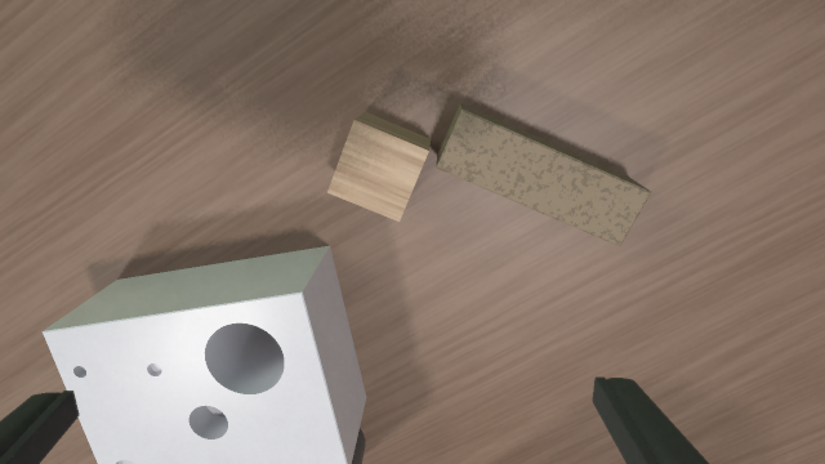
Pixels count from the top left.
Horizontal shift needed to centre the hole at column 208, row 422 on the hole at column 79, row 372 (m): 0.055 m
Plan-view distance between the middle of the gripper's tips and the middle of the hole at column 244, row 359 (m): 0.085 m
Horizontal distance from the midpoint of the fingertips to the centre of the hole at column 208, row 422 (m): 0.119 m
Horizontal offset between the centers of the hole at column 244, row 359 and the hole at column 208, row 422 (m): 0.035 m
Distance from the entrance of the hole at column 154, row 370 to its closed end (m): 0.003 m
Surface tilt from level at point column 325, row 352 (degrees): 89°
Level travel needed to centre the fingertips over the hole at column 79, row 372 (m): 0.145 m
